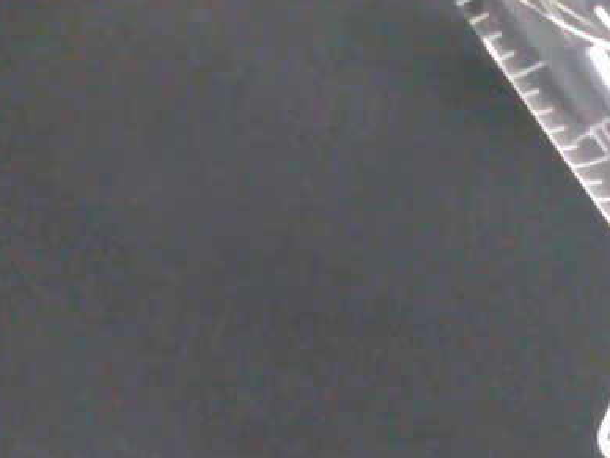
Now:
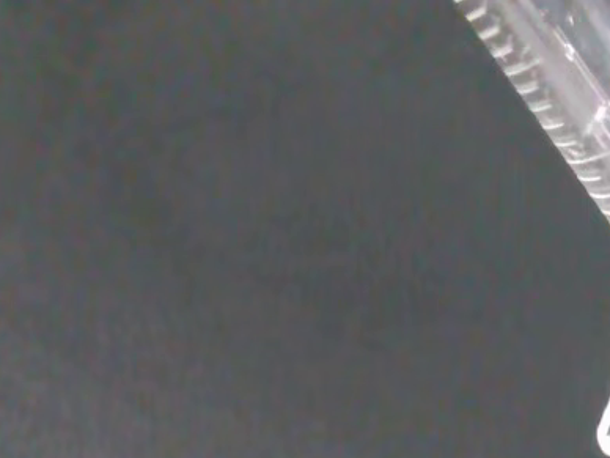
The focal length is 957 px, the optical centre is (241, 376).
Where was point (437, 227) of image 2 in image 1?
[395, 240]
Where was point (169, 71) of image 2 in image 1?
[92, 65]
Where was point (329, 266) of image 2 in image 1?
[273, 282]
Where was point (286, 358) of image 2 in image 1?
[224, 386]
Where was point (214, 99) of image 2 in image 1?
[143, 96]
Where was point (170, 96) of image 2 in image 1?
[93, 92]
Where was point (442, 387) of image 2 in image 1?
[405, 423]
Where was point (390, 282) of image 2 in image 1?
[343, 301]
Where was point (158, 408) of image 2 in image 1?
[71, 445]
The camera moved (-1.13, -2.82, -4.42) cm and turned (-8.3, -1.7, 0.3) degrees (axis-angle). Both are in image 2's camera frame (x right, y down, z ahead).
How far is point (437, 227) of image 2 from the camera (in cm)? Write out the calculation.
Same point in image 1: (395, 240)
Lens distortion: small
Without the rotation = (395, 240) rotated by (8.3, 1.7, -0.3) degrees = (429, 92)
Shift in y = 92 - 227 = -135 px
Pixels from centre = 92 - 376 = -284 px
Depth = (focal length * move down - pixels from centre * move ahead) / shift = (957 * (-2.82) - (-284) * (-4.42)) / (-135) = (-2698.74 - 1255.28) / (-135) = -3954.02 / (-135) = 29.3 cm
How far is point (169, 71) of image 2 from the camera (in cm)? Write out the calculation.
Same point in image 1: (92, 65)
Lens distortion: small
Without the rotation = (92, 65) rotated by (8.3, 1.7, -0.3) degrees = (111, -94)
Shift in y = -94 - 71 = -165 px
Pixels from centre = -94 - 376 = -470 px
Depth = (focal length * move down - pixels from centre * move ahead) / shift = (957 * (-2.82) - (-470) * (-4.42)) / (-165) = (-2698.74 - 2077.4) / (-165) = -4776.14 / (-165) = 28.9 cm
